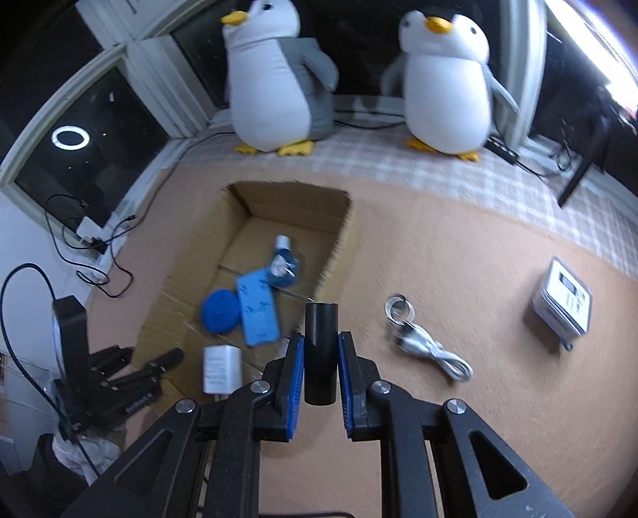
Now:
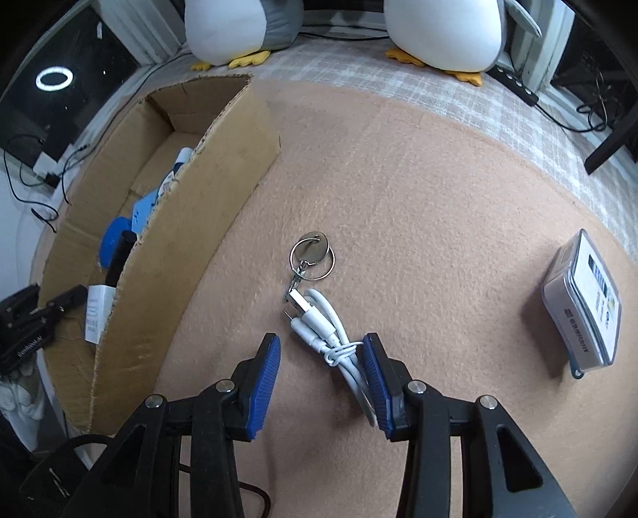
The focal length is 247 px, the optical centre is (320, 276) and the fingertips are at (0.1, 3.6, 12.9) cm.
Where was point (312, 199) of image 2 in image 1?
[389, 273]
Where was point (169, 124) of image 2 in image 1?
[246, 210]
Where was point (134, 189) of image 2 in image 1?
[225, 266]
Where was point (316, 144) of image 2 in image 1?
[380, 232]
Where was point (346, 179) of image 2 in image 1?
[407, 257]
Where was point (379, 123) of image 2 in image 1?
[418, 211]
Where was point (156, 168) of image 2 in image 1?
[247, 249]
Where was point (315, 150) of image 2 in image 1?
[382, 237]
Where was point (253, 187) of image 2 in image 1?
[349, 268]
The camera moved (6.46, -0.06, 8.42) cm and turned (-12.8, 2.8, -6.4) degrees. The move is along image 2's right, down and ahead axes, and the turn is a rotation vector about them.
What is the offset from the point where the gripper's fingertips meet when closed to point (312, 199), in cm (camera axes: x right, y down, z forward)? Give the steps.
Same point in image 1: (389, 273)
Lens distortion: small
Without the rotation = (389, 273) rotated by (12.8, -2.8, 6.4) degrees = (381, 224)
Disparity in x = 381 - 312 = 69 px
Pixels from centre = 381 - 320 = 61 px
Depth = (focal length * move right - pixels from centre * move ahead) / disparity = (247 * 6.46 - 61 * 8.42) / 69 = (1595.62 - 513.62) / 69 = 1082 / 69 = 15.7 cm
Right of the camera ~ -0.6 cm
Down from the camera ~ -5.1 cm
Offset = (right, down, depth) - fingertips = (-0.6, -5.1, 15.7) - (0.1, 3.6, 12.9) = (-0.7, -8.7, 2.8) cm
Would the fingertips close on that exact spot? no
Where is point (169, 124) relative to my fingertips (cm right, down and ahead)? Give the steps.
Same point in image 1: (246, 210)
Lens distortion: too large to triangulate
Depth ~ 18.9 cm
Right of the camera ~ -16.2 cm
Down from the camera ~ -16.4 cm
Offset = (right, down, depth) - fingertips = (-16.2, -16.4, 18.9) - (0.1, 3.6, 12.9) = (-16.3, -20.0, 6.0) cm
Would the fingertips close on that exact spot? no
